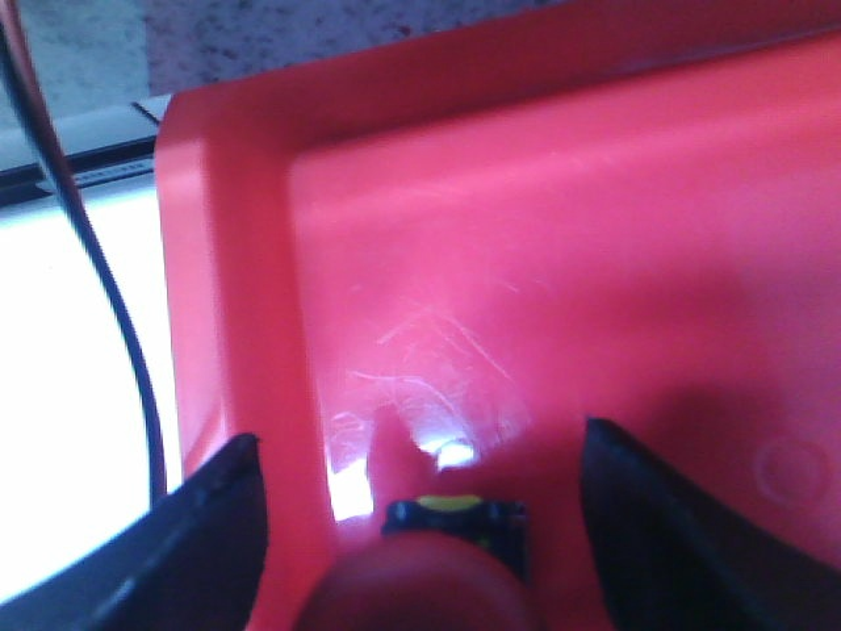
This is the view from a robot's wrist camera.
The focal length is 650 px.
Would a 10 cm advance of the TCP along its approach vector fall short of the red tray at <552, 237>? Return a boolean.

false

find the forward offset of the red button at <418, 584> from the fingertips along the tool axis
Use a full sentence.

In the pointing direction, the distance still to close between the jaws and the red button at <418, 584> is 0.7 cm.

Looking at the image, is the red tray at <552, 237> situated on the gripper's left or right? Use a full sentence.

With respect to the fingers, the red tray at <552, 237> is located on the right.

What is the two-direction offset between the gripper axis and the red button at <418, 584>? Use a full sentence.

The in-plane displacement from the gripper axis to the red button at <418, 584> amounts to 0.3 cm to the left and 3.1 cm down.

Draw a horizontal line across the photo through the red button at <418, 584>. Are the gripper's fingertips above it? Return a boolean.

True.

